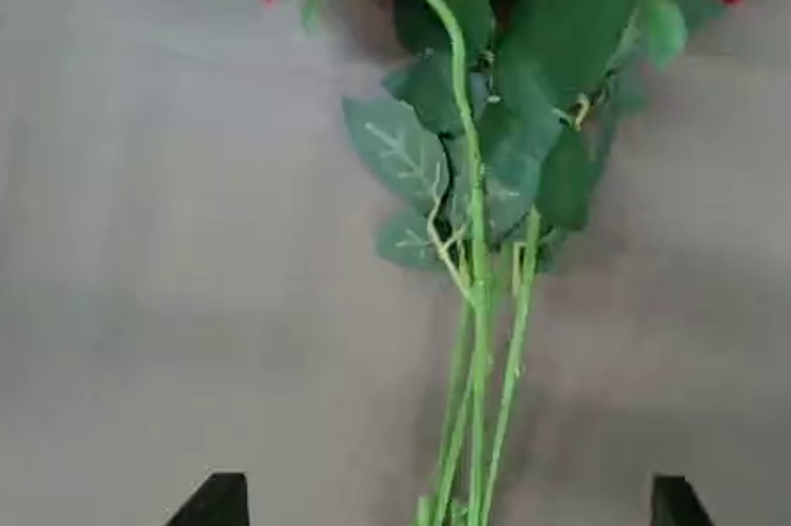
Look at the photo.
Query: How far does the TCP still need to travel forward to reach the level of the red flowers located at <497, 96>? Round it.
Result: 11 centimeters more.
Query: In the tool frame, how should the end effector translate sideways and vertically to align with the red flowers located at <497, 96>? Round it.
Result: It's 1 centimeter right and 10 centimeters up.
